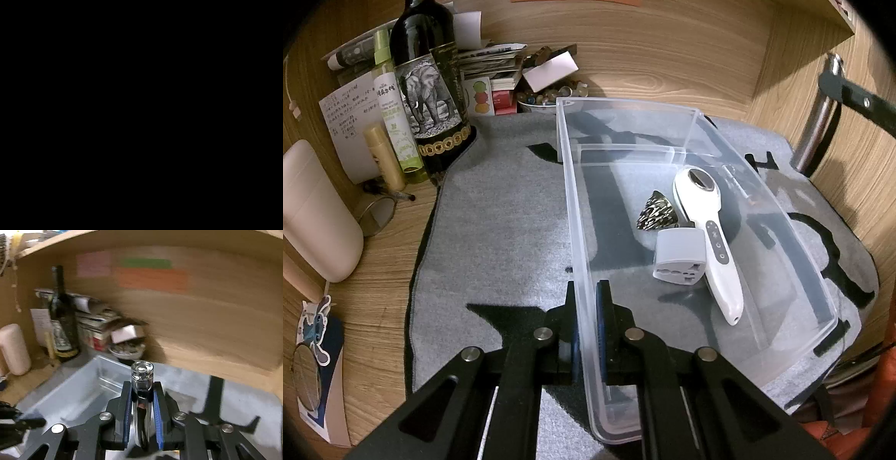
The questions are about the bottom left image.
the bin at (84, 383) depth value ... 0.313 metres
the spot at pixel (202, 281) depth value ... 0.350 metres
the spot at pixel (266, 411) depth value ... 0.251 metres
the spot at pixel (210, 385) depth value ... 0.359 metres
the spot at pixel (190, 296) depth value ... 0.381 metres
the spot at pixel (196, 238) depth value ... 0.220 metres
